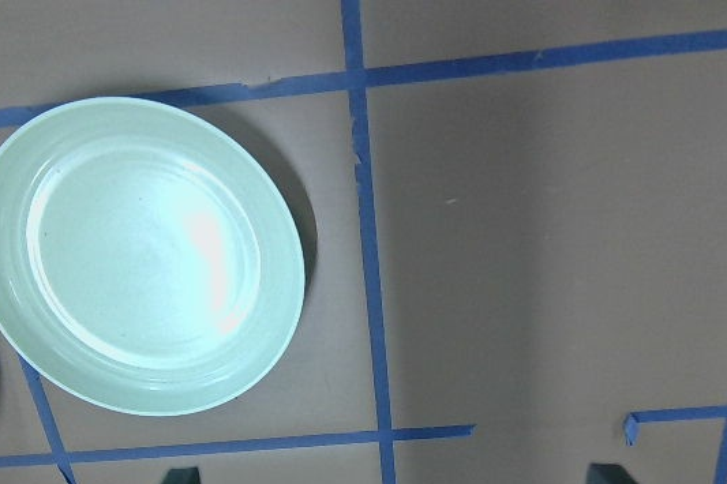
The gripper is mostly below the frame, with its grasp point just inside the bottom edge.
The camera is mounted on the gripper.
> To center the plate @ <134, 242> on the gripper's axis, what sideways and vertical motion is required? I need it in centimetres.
left by 14.5 centimetres, up by 4.1 centimetres
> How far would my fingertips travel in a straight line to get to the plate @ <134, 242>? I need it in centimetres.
~28.1 centimetres
